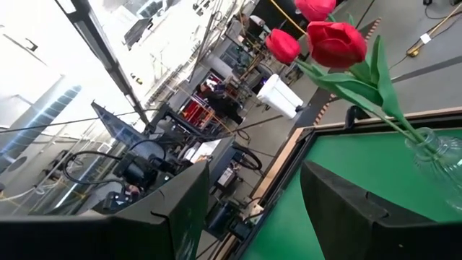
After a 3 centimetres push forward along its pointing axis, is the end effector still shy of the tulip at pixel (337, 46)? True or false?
true
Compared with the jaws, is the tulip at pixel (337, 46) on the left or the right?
Right, that's it.
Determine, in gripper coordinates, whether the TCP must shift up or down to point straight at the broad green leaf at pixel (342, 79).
Go up.
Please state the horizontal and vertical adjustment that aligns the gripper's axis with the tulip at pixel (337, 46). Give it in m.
Shift 0.056 metres right and 0.054 metres up.
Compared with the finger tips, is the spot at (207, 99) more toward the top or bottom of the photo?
The spot at (207, 99) is nearer the top of the photo than the finger tips.
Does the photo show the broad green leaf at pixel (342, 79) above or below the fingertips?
The broad green leaf at pixel (342, 79) appears above the fingertips in the photo.
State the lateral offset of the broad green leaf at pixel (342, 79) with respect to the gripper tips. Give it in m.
About 0.077 metres right.
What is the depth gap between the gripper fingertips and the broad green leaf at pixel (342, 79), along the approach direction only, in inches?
Around 3.7 inches to go.
